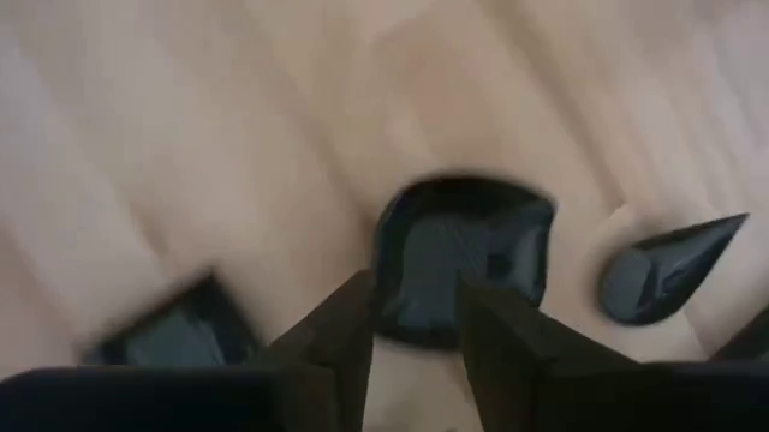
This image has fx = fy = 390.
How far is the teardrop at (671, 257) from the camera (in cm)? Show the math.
Real span ≈ 4.1 cm
Edge pixels: (663, 234), (687, 299)
Apparent span = √((687 − 663)² + (299 − 234)²) = 69 px
Depth = focal length × real span / apparent span = 390 × 4.1 / 69 = 23.2 cm
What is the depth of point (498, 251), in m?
0.184
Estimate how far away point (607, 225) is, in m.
0.228
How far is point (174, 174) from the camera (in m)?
0.176
